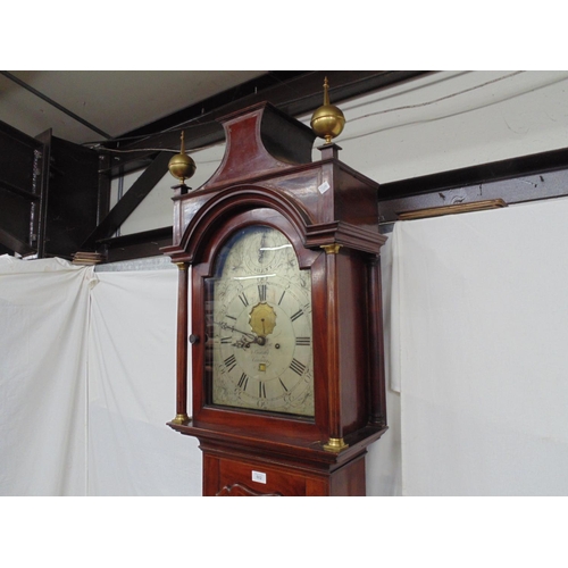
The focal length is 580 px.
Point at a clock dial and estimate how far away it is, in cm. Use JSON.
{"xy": [260, 326], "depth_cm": 129.8}
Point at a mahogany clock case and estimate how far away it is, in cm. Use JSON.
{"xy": [337, 301], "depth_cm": 119.0}
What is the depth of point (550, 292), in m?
1.235
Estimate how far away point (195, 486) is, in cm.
177.6
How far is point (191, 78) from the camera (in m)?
1.880
